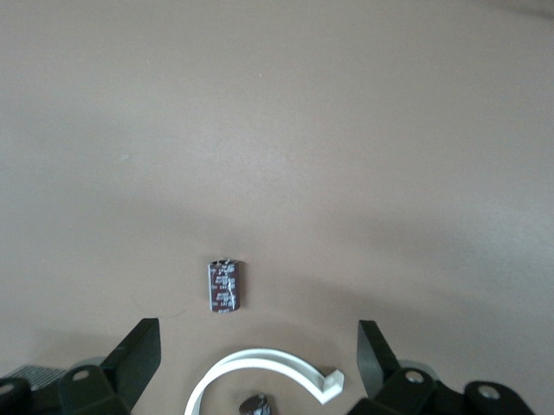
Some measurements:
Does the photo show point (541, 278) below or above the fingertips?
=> above
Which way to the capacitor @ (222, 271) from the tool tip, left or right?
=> left
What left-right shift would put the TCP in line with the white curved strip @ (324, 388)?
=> right 52 mm
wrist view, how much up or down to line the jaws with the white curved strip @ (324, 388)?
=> down 120 mm
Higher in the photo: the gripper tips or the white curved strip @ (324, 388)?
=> the gripper tips
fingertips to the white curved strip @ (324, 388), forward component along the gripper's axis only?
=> 144 mm
